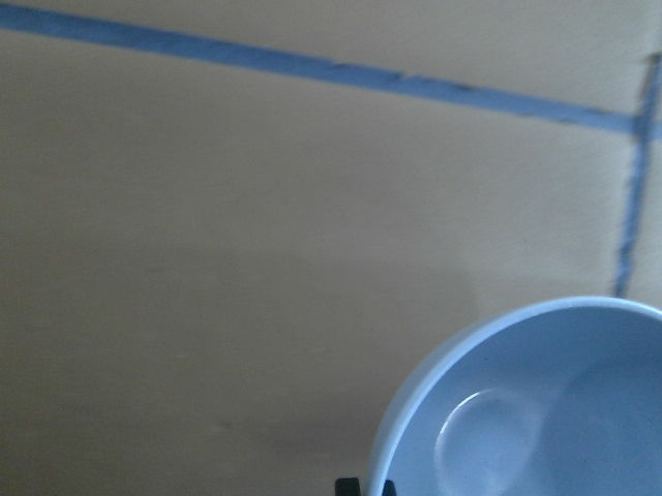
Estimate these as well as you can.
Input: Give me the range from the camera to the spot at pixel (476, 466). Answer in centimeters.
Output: 20.0
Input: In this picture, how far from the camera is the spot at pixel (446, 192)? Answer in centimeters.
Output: 22.7
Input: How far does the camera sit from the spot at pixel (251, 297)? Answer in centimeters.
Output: 21.1
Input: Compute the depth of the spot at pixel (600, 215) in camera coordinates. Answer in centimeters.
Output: 24.6
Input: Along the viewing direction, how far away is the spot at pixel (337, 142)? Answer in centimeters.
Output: 21.5
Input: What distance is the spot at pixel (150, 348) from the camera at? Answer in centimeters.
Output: 20.4
